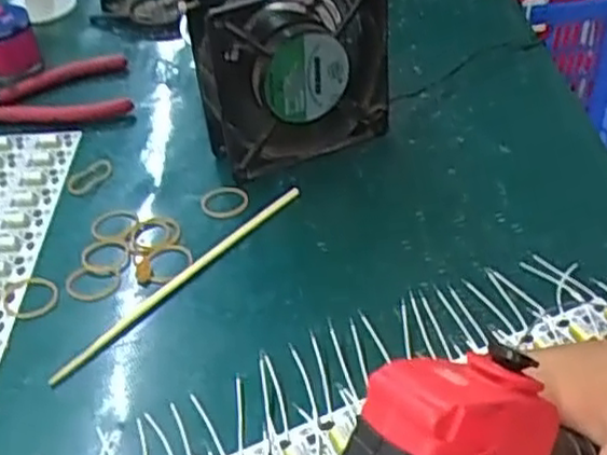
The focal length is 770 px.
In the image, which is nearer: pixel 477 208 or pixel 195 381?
pixel 195 381

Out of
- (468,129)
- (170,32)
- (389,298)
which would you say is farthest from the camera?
(170,32)

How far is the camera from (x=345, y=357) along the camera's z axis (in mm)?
386

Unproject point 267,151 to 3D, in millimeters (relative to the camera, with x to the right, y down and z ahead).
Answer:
(-23, -50, 512)

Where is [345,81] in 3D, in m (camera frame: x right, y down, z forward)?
(0.027, -0.095, 0.504)

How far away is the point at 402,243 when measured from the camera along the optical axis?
457 mm

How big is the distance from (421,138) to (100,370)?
26.7cm

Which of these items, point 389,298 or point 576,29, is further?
point 576,29

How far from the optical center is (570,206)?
473 mm

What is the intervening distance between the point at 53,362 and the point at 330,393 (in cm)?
14.7

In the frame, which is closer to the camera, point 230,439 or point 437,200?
point 230,439

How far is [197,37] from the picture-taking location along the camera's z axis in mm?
476

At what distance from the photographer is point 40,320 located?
428 millimetres

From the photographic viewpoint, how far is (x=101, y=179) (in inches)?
20.65

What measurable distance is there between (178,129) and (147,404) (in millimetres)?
240

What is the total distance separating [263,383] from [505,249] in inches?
6.36

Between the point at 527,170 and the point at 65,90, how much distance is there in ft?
1.209

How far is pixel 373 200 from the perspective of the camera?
49.6cm

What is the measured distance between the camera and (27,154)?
547 millimetres

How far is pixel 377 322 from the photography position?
409mm

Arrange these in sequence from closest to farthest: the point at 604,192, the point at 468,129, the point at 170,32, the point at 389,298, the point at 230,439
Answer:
the point at 230,439, the point at 389,298, the point at 604,192, the point at 468,129, the point at 170,32

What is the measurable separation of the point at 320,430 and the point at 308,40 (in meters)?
0.235

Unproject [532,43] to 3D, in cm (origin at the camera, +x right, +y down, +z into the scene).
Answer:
(17.8, -14.3, 59.9)
